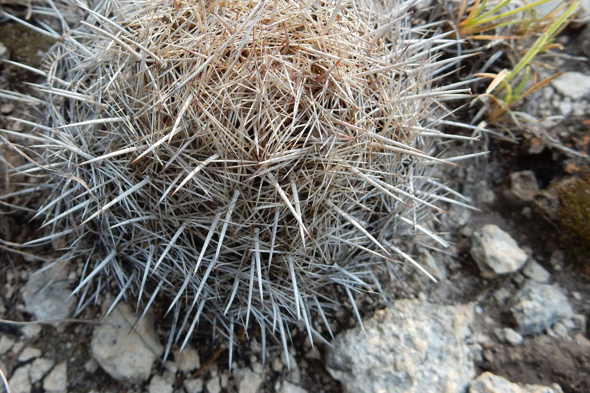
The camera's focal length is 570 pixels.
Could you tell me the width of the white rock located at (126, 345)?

1.5cm.

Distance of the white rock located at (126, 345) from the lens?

12.1cm.

